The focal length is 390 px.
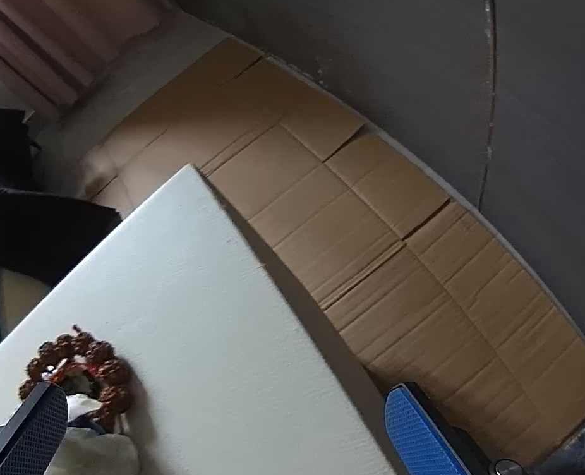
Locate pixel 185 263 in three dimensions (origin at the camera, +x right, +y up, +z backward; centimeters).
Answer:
(-7.0, -1.6, -24.7)

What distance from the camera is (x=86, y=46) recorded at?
1.225m

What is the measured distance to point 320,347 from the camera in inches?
7.97

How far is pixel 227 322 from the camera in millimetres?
218

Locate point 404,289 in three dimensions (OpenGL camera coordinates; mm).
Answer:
(193, -84, -641)

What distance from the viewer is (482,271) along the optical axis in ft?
1.994

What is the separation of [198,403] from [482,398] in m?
0.500

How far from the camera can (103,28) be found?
1.227 meters

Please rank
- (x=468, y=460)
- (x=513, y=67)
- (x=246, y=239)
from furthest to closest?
1. (x=513, y=67)
2. (x=246, y=239)
3. (x=468, y=460)

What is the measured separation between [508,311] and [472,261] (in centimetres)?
10.7

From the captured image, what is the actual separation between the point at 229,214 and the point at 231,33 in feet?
3.732

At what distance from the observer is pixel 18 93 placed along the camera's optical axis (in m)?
1.134

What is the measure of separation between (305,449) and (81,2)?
1550mm

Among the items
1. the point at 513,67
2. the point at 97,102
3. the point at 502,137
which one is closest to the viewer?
the point at 513,67

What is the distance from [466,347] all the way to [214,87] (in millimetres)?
936

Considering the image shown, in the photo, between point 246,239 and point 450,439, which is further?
point 246,239

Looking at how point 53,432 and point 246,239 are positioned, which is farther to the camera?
point 246,239

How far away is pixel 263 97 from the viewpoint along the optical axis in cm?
97.3

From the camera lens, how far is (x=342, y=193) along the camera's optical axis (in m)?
0.765

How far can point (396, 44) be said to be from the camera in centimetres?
52.8

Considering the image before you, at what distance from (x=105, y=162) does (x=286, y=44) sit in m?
0.660

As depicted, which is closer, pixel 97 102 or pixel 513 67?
pixel 513 67

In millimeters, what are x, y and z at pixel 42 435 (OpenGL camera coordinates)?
(-64, -51, -76)
